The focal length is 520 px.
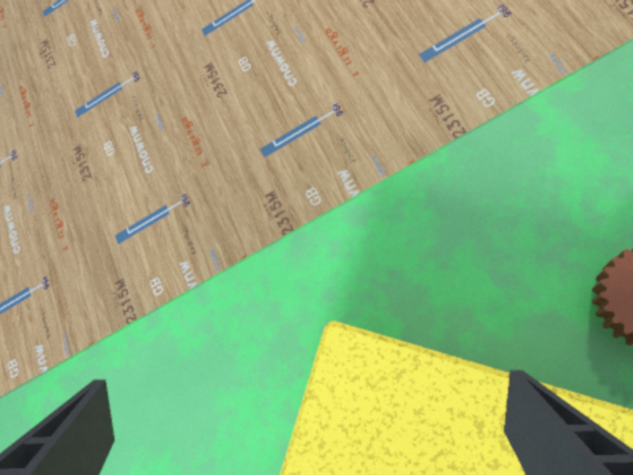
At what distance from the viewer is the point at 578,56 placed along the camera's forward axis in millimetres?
862

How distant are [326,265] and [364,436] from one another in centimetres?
8.1

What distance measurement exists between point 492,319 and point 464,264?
0.96 inches

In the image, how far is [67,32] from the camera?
1.224m

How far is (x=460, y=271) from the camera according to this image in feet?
0.695

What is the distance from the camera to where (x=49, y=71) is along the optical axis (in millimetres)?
1203

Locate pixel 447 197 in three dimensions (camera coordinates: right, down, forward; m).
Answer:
(0.056, -0.017, 0.222)

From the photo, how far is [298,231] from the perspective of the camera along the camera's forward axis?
0.776 feet

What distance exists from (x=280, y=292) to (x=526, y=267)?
4.05 inches

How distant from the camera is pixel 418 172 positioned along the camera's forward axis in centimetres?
22.9

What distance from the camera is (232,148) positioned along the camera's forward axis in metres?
0.999

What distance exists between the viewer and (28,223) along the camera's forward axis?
3.572 ft

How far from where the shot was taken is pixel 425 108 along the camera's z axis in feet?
2.986

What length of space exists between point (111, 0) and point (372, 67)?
68.5 centimetres

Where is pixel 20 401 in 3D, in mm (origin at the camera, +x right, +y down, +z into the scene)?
(-146, 81, 252)

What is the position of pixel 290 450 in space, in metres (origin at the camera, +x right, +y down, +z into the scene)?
(-0.008, 0.071, 0.171)

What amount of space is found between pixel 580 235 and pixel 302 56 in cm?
89.5
